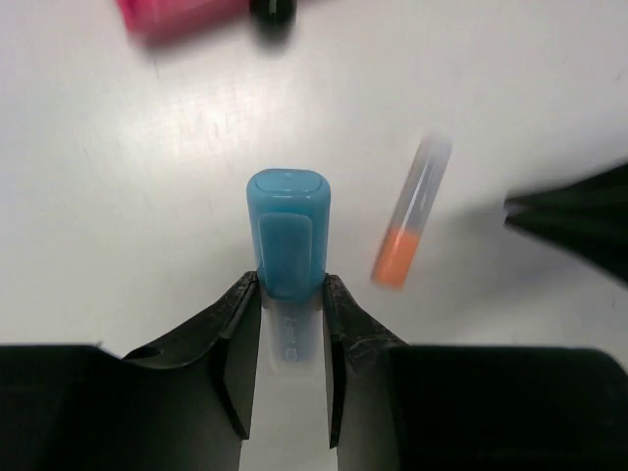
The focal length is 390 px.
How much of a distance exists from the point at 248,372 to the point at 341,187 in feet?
0.662

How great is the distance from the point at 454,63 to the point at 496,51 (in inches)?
1.42

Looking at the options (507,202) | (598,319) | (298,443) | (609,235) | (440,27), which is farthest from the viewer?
(598,319)

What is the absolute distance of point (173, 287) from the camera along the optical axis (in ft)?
0.932

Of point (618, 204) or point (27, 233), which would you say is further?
point (27, 233)

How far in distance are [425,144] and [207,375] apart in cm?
27.3

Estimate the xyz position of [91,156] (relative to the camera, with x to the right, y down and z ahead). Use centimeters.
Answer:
(-14.9, -5.7, 26.5)

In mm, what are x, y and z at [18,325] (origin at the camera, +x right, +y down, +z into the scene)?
(-206, 61, 272)

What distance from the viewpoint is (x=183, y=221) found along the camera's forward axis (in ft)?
0.917

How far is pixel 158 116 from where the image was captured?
0.268 m

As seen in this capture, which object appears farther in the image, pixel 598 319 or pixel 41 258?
pixel 598 319

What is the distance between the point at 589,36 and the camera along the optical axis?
0.308 metres

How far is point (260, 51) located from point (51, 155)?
0.162 m

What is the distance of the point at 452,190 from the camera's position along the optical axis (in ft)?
1.005

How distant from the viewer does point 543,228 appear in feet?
0.652

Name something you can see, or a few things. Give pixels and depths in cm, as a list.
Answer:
- light blue marker (287, 231): 11.5 cm

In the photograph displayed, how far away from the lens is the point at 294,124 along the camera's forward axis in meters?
0.282

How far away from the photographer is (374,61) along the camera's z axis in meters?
0.285
